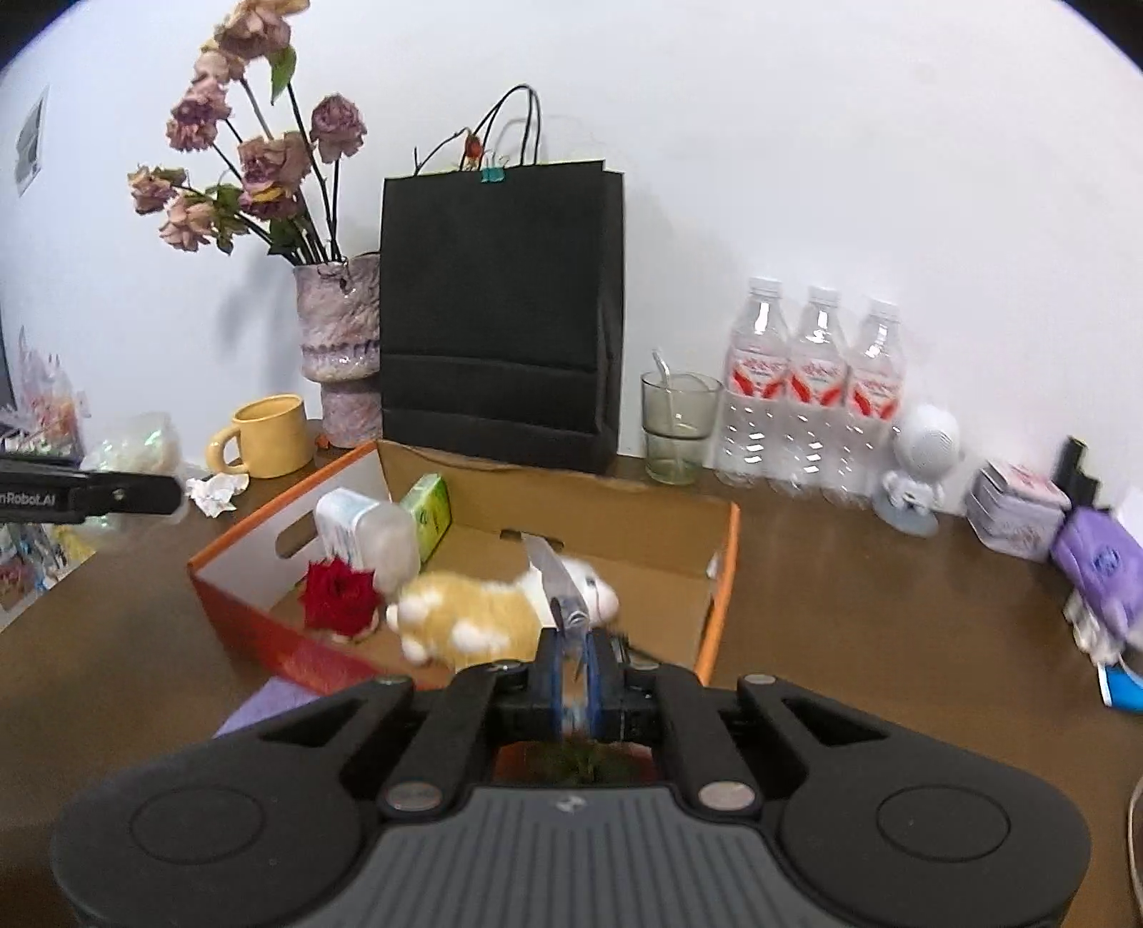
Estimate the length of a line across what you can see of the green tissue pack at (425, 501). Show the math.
Actual span ≈ 5.7 cm
Edges: (418, 479), (440, 541)
Span in pixels = sqrt((440 - 418)^2 + (541 - 479)^2) = 66 px
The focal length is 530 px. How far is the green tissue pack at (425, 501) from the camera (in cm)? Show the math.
Depth = focal length * actual span / span in pixels = 530 * 5.7 / 66 = 45.8 cm
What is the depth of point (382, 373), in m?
0.559
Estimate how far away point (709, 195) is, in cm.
47.4
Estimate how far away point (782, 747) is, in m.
0.068
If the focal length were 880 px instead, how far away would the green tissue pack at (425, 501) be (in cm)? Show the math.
Depth = focal length * actual span / span in pixels = 880 * 5.7 / 66 = 76.0 cm
